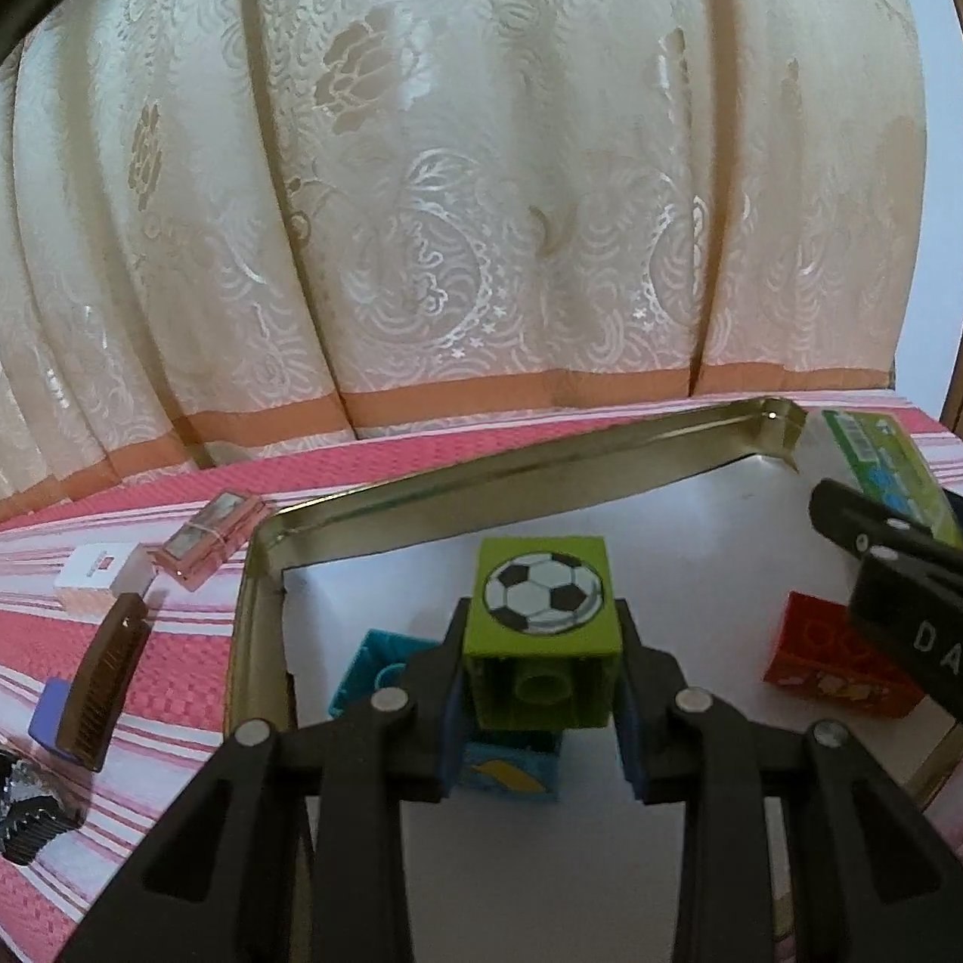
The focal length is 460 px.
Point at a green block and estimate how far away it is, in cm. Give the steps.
Pixel: (544, 636)
Edge pixels: (465, 633), (620, 633)
Size in pixels = 620 − 465 = 155 px
Real size ≈ 3.1 cm
Distance = focal length × real size / size in pixels = 460 × 3.1 / 155 = 9.2 cm
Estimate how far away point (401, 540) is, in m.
0.208
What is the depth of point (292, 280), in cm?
24.7
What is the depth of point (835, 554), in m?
0.197
